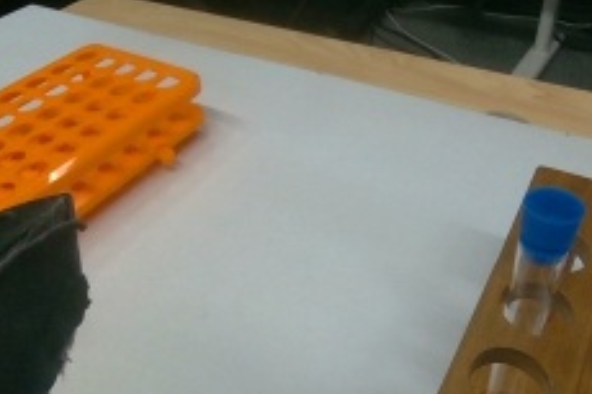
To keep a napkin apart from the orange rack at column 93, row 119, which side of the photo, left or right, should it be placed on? right
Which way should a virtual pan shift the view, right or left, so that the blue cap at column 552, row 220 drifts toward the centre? right
